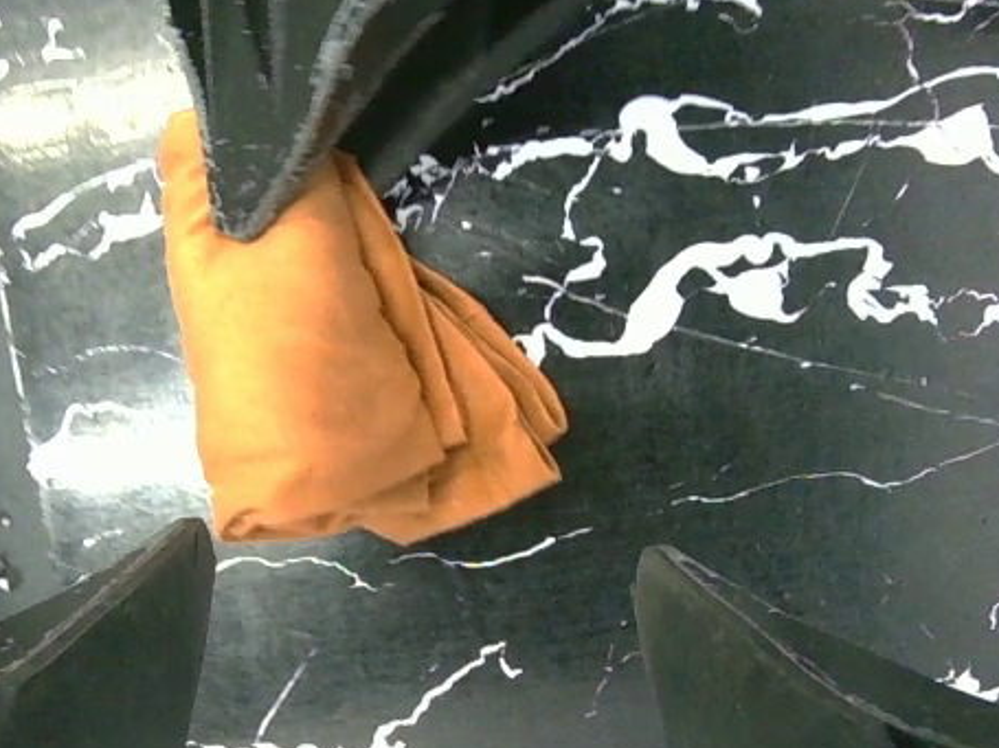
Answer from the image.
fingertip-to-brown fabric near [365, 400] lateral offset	0.01 m left
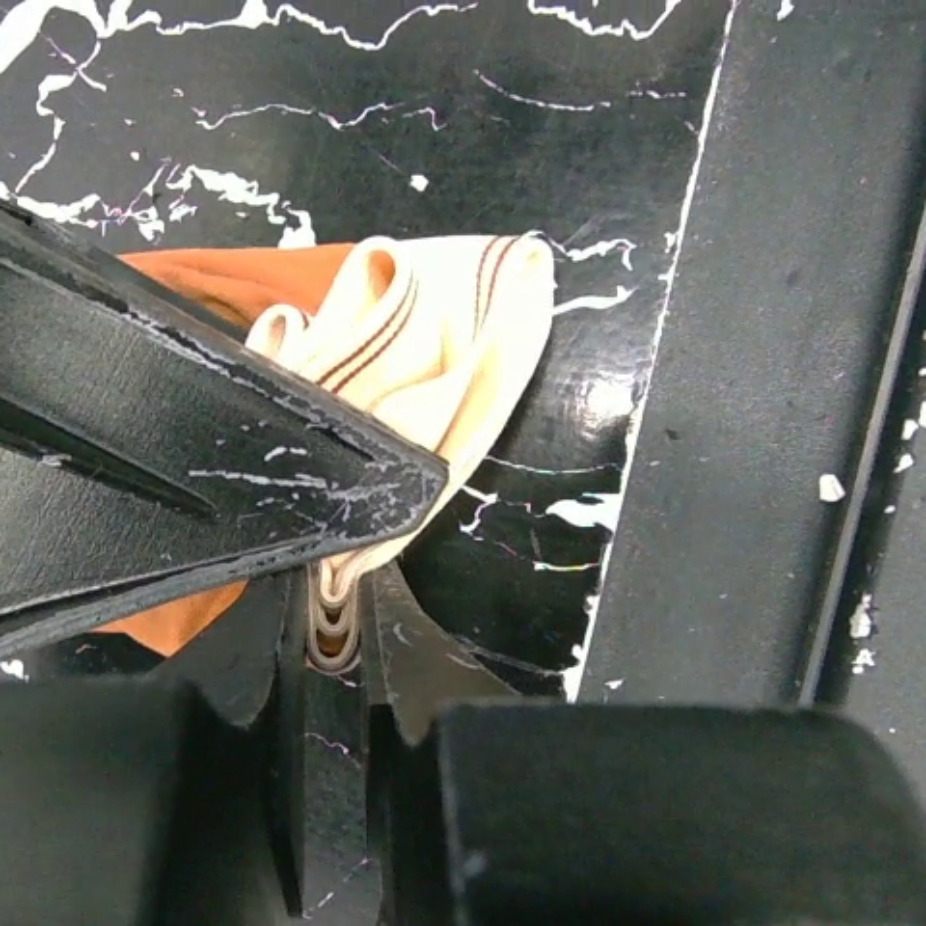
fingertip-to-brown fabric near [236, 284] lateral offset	0.02 m left
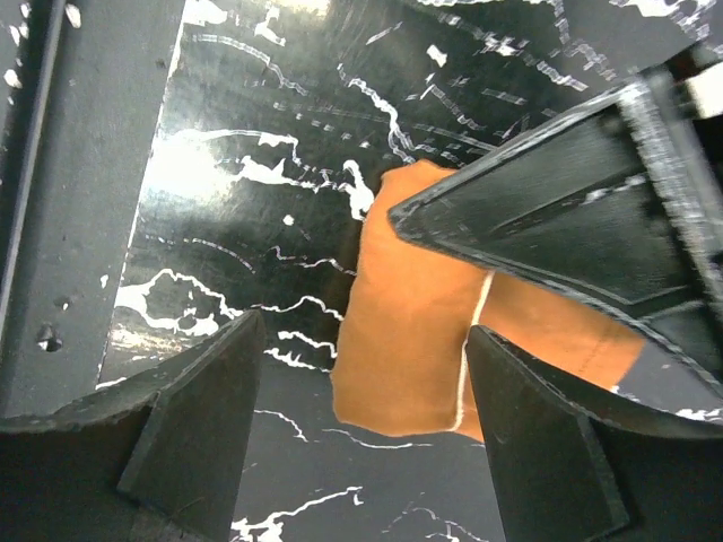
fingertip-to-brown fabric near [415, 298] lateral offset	0.02 m right
